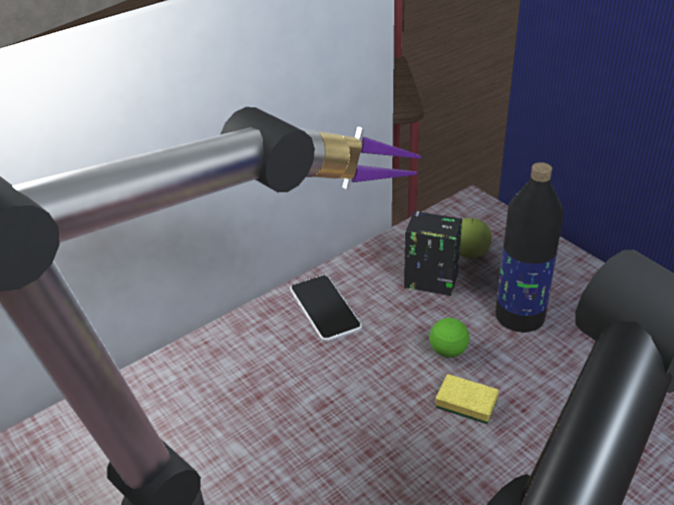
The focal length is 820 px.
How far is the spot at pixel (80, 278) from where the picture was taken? 1.57 m
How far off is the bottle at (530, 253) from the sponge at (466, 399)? 0.25 m
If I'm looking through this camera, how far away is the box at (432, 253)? 1.44 m
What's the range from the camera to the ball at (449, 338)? 1.32 m
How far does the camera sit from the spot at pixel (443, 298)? 1.48 m
